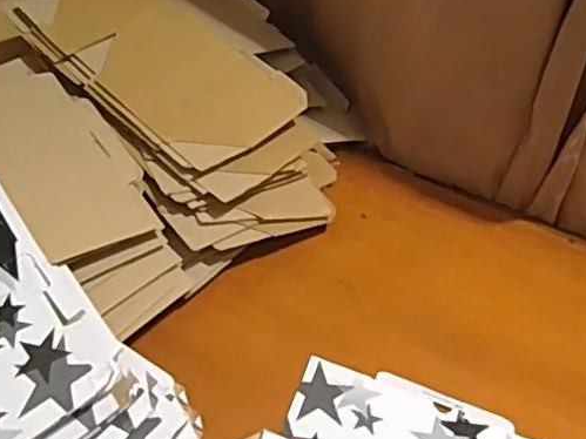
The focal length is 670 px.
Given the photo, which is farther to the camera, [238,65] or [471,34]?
[238,65]

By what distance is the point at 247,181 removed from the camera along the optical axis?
2.496ft

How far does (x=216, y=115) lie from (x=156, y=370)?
31.8 cm

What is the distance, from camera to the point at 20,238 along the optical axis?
0.63 metres

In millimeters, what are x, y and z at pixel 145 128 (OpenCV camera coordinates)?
(-176, -108, 781)

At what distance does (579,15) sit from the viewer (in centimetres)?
67.6

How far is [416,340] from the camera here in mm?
775

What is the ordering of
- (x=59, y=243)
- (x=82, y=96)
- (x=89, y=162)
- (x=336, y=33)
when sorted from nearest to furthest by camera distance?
(x=59, y=243) < (x=89, y=162) < (x=82, y=96) < (x=336, y=33)

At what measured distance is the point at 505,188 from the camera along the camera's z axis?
89.0cm

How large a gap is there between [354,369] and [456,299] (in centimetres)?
16.2

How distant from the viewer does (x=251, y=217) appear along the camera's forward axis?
778 millimetres

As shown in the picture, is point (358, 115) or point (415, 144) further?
point (358, 115)

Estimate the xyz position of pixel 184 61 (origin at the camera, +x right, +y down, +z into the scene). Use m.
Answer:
(-0.139, -0.203, 0.835)

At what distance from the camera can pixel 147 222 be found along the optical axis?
720 mm

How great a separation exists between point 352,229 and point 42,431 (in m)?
0.46

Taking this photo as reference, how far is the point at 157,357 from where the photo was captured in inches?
26.24

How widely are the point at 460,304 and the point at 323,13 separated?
0.43 meters

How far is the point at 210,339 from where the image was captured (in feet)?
2.34

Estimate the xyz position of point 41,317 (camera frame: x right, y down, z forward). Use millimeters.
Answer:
(-220, 85, 586)

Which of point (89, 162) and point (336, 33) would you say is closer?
point (89, 162)

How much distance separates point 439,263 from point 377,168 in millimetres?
174

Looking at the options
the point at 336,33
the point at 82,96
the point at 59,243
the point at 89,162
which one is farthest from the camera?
the point at 336,33

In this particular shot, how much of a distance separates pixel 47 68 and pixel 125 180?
0.22m
